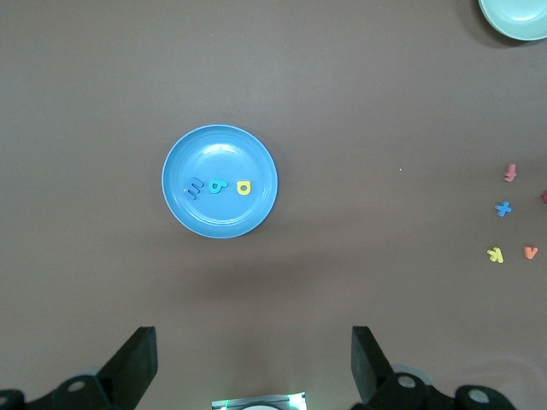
[request] 400 mm of clearance, enough for the blue plate located at (219, 175)?
[reply] yes
[request] Distance of the blue plate located at (219, 175) from the lens?
[reply] 588 mm
